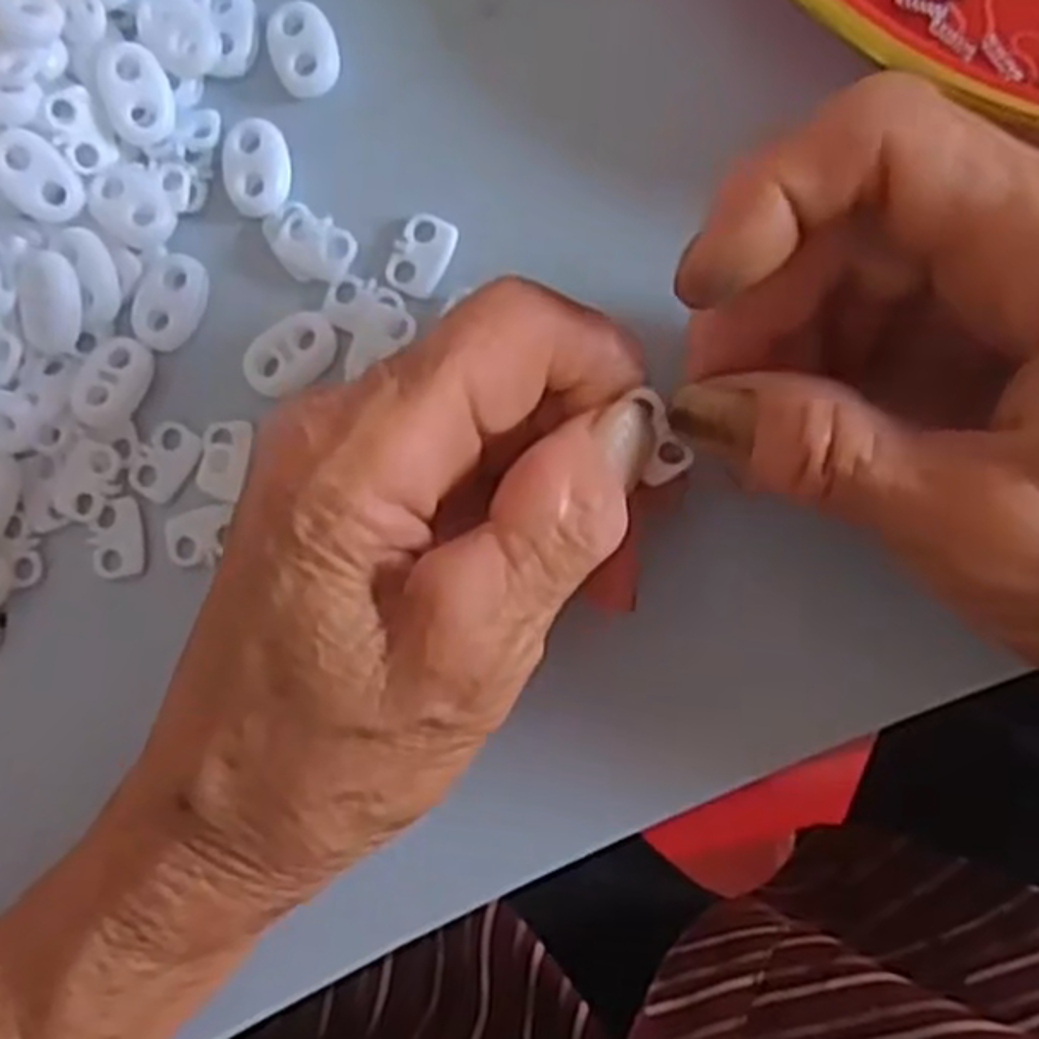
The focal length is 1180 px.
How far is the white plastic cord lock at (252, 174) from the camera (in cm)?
26.8
